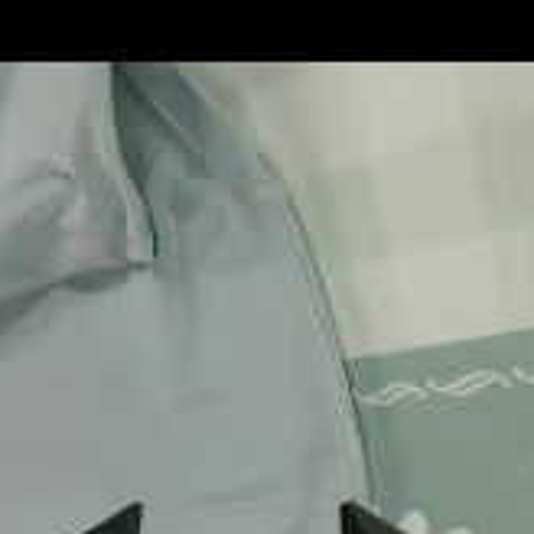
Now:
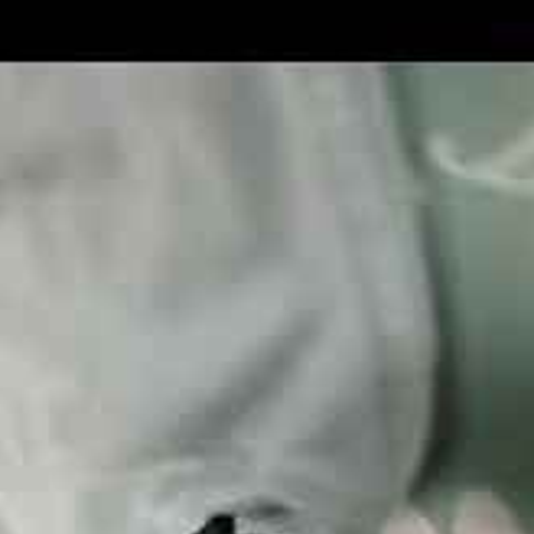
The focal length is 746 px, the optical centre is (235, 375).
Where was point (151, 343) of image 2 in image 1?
[252, 440]
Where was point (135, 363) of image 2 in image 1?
[242, 451]
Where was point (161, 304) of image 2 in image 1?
[260, 421]
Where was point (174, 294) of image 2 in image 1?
[267, 416]
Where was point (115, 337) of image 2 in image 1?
[234, 439]
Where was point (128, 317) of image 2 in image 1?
[242, 429]
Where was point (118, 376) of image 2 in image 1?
[232, 459]
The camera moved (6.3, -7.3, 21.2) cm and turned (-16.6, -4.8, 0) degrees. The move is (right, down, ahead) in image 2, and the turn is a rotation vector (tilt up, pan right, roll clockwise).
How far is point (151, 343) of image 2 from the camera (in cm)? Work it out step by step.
Match in image 1: (252, 440)
Lens distortion: small
Corrected for the turn = (252, 440) rotated by (16.6, 4.8, 0) degrees = (316, 221)
Parallax in x = 316 - 151 = 165 px
Pixels from centre = 316 - 235 = 81 px
Depth = (focal length × move right - pixels from centre × move ahead) / parallax = (746 × 6.3 - 81 × 21.2) / 165 = (4699.8 - 1717.2) / 165 = 2982.6 / 165 = 18.1 cm
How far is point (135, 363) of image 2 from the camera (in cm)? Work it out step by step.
Match in image 1: (242, 451)
Lens distortion: small
Corrected for the turn = (242, 451) rotated by (16.6, 4.8, 0) degrees = (306, 233)
Parallax in x = 306 - 135 = 171 px
Pixels from centre = 306 - 235 = 71 px
Depth = (focal length × move right - pixels from centre × move ahead) / parallax = (746 × 6.3 - 71 × 21.2) / 171 = (4699.8 - 1505.2) / 171 = 3194.6 / 171 = 18.7 cm
